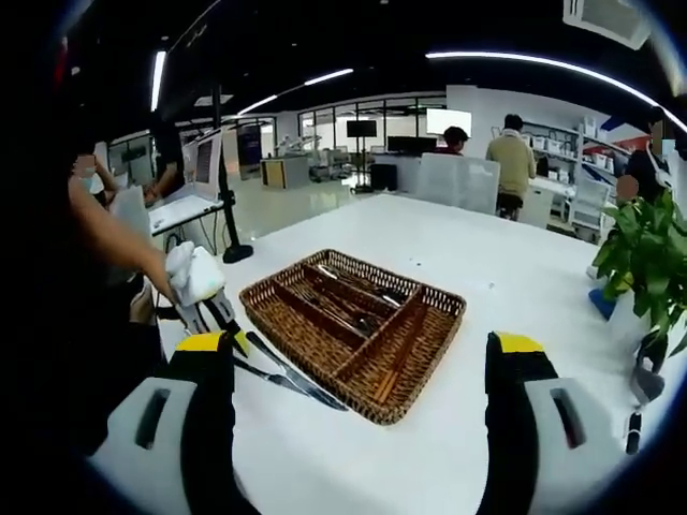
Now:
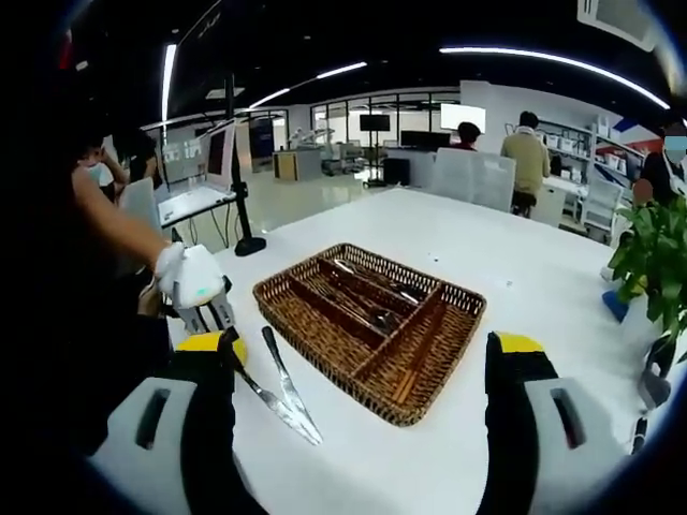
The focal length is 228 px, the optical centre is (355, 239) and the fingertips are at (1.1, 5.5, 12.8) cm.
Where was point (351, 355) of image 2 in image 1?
[334, 357]
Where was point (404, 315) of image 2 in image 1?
[385, 318]
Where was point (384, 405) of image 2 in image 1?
[365, 403]
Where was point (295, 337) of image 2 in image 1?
[279, 339]
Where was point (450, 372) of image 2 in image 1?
[429, 372]
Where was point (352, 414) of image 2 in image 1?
[336, 414]
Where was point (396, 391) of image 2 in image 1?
[377, 390]
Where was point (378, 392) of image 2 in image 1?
[359, 391]
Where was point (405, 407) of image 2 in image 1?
[386, 406]
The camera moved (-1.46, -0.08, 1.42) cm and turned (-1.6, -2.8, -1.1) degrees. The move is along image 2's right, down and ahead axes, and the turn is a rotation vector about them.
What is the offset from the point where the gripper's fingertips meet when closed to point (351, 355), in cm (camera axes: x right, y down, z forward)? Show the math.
Same point in image 1: (334, 357)
Lens distortion: small
With the camera's turn undone = (334, 357) rotated by (1.6, 2.8, 1.1) degrees = (343, 348)
Disparity in x = 343 - 351 = -8 px, too small to triangulate
Depth ≈ 31.1 cm
Right of the camera ≈ -0.6 cm
Down from the camera ≈ 17.5 cm
From the fingertips = (right, down, depth) - fingertips = (-0.6, 17.5, 31.1) - (1.1, 5.5, 12.8) = (-1.7, 12.0, 18.3) cm
Is that point where the fingertips would close? no
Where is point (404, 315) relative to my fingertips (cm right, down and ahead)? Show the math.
Same point in image 1: (385, 318)
Lens distortion: small
With the camera's turn undone = (385, 318) rotated by (1.6, 2.8, 1.1) degrees = (395, 312)
Disparity in x = 395 - 404 = -9 px, too small to triangulate
Depth ≈ 37.3 cm
Right of the camera ≈ 8.5 cm
Down from the camera ≈ 13.3 cm
From the fingertips = (right, down, depth) - fingertips = (8.5, 13.3, 37.3) - (1.1, 5.5, 12.8) = (7.4, 7.8, 24.5) cm
Is that point where the fingertips would close? no
